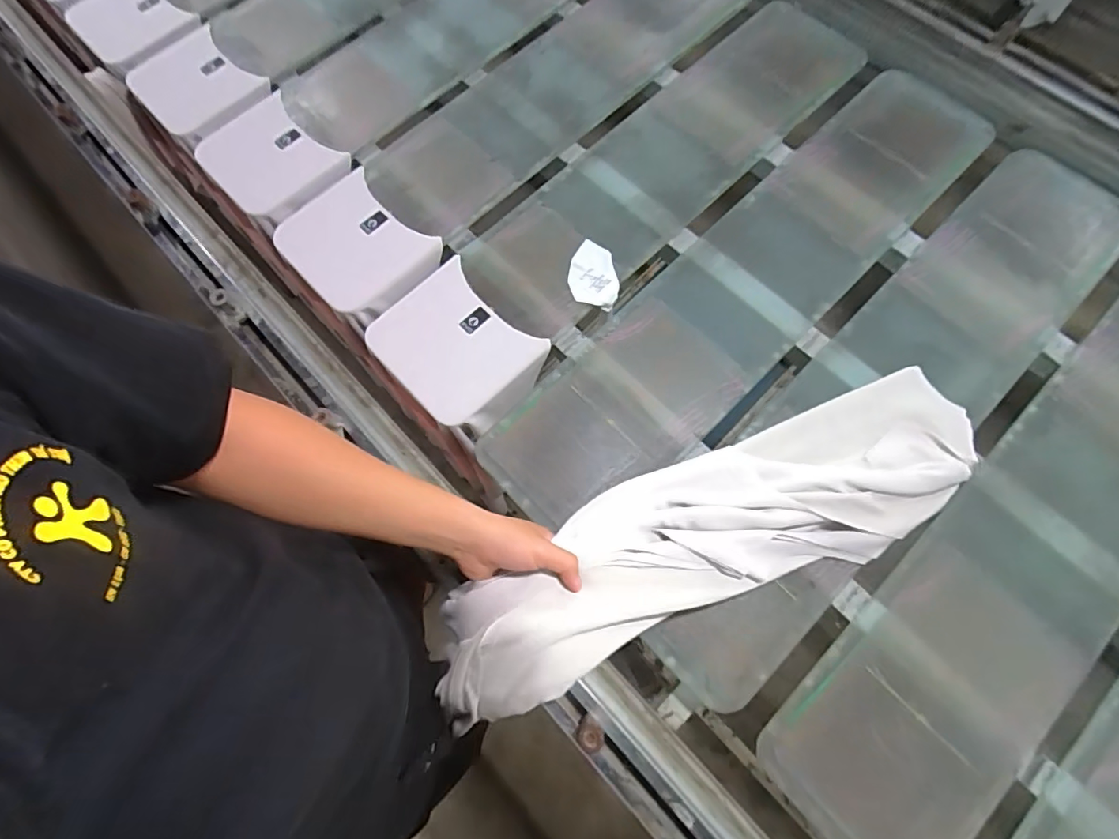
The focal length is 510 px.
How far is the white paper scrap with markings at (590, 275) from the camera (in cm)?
70.9
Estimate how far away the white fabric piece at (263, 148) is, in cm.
79.3
